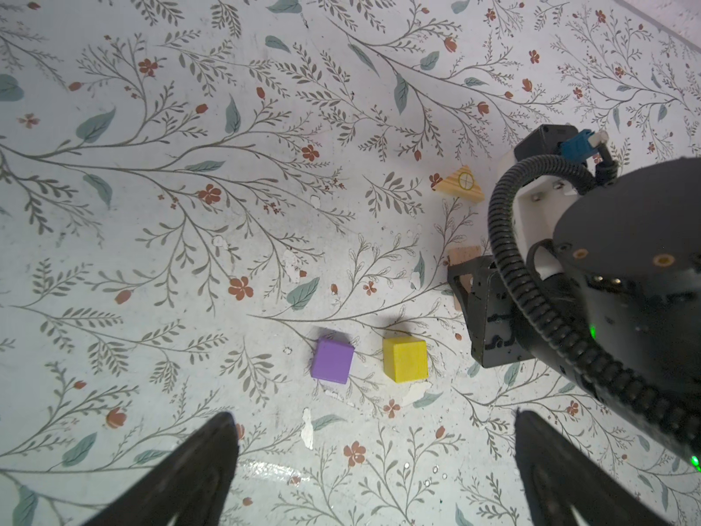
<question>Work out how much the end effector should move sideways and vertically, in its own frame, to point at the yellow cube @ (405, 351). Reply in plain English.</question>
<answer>It's 2.3 cm right and 8.7 cm down in the gripper's frame.</answer>
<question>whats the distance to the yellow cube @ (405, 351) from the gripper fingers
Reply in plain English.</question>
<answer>It measures 15.6 cm.</answer>
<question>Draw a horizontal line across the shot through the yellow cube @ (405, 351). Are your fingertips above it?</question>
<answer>No.</answer>
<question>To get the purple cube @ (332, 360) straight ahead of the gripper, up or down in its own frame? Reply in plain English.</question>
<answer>To aim directly at the purple cube @ (332, 360), the end effector must shift, in its own frame, down.</answer>
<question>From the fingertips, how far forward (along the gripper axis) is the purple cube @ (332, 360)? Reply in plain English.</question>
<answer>12.3 cm or so.</answer>
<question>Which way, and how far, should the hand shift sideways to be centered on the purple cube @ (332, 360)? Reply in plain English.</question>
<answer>3.7 cm left, approximately.</answer>
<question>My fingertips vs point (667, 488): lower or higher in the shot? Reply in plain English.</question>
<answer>In the shot, the fingertips appear higher than point (667, 488).</answer>
